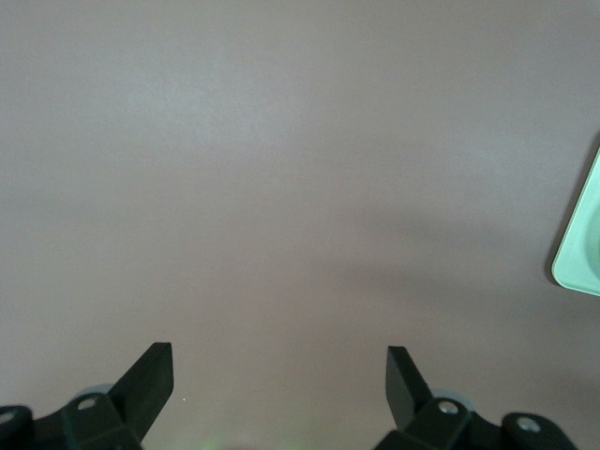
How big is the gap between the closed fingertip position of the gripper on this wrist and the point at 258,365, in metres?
0.516

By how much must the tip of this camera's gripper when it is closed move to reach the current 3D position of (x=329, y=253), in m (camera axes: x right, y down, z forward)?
(0.054, -0.022, 0.436)

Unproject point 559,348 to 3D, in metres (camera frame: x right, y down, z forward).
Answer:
(0.436, 0.203, 0.613)

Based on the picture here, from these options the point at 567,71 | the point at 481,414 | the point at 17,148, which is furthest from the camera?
the point at 481,414

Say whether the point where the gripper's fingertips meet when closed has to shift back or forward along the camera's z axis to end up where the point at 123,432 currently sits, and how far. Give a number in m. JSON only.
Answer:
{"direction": "back", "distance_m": 0.077}

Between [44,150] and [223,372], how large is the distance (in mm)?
481

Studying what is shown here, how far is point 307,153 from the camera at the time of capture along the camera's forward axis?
0.573m

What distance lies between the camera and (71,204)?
603 millimetres

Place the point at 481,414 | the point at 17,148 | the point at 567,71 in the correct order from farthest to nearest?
the point at 481,414, the point at 17,148, the point at 567,71

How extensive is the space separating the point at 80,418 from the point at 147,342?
0.604 metres

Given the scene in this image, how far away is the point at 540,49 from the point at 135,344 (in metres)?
0.811

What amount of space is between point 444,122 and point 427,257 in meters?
0.214

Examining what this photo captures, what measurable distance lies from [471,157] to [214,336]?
0.518m

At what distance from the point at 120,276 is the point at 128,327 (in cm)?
9.5

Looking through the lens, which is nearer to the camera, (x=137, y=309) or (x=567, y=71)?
(x=567, y=71)

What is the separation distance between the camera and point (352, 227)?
0.591 m

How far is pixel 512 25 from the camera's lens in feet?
1.730

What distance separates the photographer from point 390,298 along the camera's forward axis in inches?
24.00

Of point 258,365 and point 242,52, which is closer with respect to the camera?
point 242,52

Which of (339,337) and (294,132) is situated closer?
(294,132)

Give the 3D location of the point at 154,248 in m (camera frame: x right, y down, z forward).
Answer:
(-0.251, 0.034, 0.612)

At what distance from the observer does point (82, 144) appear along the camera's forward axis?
0.585 m

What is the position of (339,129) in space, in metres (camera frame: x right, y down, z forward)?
(0.057, -0.154, 0.564)

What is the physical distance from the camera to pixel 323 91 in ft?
1.821

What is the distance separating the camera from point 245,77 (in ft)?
1.824

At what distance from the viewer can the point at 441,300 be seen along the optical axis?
606mm

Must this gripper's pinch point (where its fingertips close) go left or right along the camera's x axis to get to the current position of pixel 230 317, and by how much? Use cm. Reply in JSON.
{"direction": "left", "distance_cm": 11.6}
